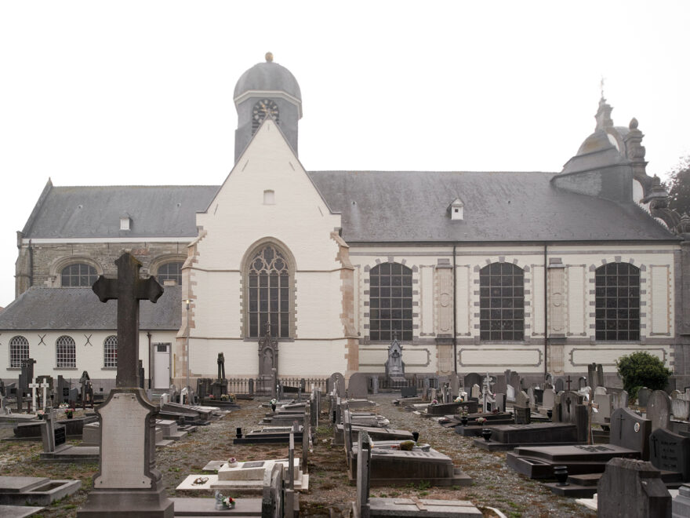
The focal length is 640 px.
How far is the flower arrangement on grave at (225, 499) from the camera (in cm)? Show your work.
Opposite edges: (215, 499), (234, 499)
Physical size ≈ 25.1 cm
Size in the image = 234 - 215 = 19 px
Depth = focal length * physical size / size in the image = 640 * 25.1 / 19 = 845.5 cm
